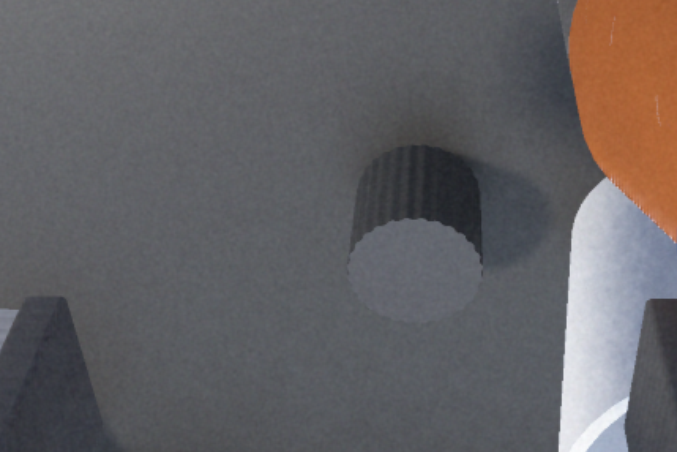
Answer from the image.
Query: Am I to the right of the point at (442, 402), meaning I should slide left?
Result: No
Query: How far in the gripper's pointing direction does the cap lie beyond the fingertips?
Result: About 9.0 cm
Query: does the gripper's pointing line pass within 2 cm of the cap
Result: No
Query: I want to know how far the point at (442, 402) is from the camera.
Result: About 31.8 cm
